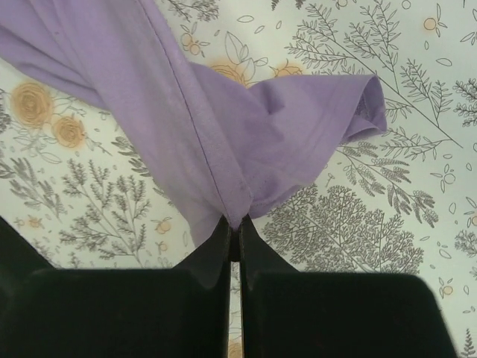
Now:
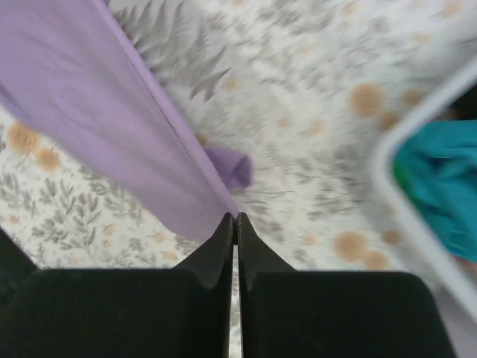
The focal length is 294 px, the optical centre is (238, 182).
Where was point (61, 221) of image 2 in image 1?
[96, 219]
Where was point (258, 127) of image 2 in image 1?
[389, 39]
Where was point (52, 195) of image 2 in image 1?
[80, 182]
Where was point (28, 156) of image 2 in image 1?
[42, 131]
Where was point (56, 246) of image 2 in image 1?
[93, 255]
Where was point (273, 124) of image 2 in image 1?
[414, 30]
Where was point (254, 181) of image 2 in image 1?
[385, 130]
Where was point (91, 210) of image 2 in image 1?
[136, 200]
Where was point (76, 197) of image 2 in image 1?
[113, 183]
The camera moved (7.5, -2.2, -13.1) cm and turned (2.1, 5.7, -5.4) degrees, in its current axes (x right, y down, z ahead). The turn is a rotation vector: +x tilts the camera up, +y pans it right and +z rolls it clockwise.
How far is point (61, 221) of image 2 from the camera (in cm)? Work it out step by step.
Same point in image 1: (96, 219)
Lens distortion: small
Without the rotation = (96, 219) rotated by (-2.1, -5.7, 5.4) degrees = (54, 217)
Shift in x = 54 - 61 = -7 px, too small to triangulate
Depth ≈ 38.7 cm
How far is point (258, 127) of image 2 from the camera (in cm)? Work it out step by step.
Same point in image 1: (389, 39)
Lens distortion: small
Without the rotation = (389, 39) rotated by (-2.1, -5.7, 5.4) degrees = (363, 71)
Shift in x = 363 - 258 = 105 px
Pixels from centre = 363 - 238 = 125 px
Depth = (focal length × move right - pixels from centre × move ahead) / shift = (294 × 7.5 - 125 × (-13.1)) / 105 = (2205 - (-1637.5)) / 105 = 3842.5 / 105 = 36.6 cm
